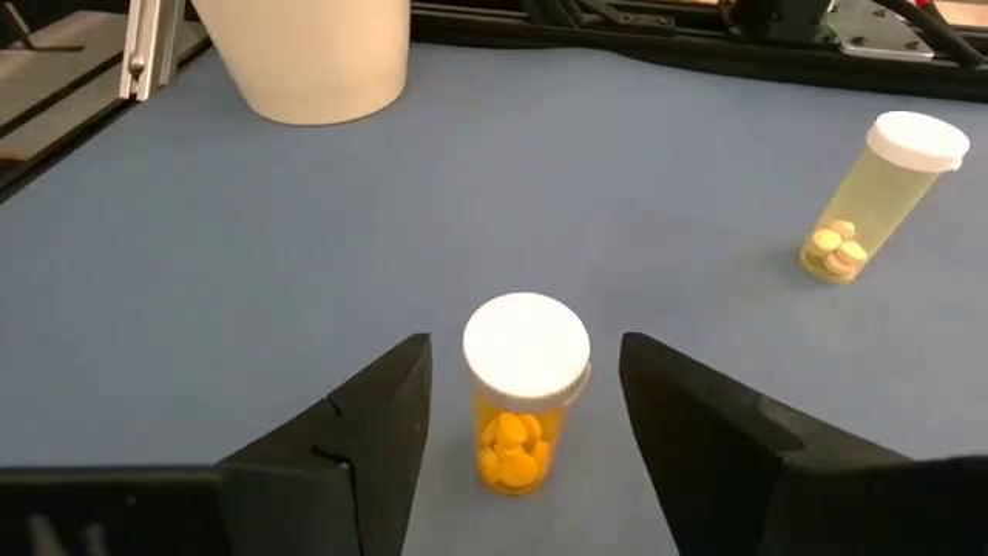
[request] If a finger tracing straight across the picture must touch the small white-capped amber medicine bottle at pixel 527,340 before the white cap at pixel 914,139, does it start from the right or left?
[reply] left
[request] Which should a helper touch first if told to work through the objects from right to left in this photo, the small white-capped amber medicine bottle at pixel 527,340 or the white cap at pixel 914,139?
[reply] the white cap
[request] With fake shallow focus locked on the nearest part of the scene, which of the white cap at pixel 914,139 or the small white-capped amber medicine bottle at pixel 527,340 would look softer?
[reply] the white cap
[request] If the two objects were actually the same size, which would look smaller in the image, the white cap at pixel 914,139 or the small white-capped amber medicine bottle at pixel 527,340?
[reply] the white cap
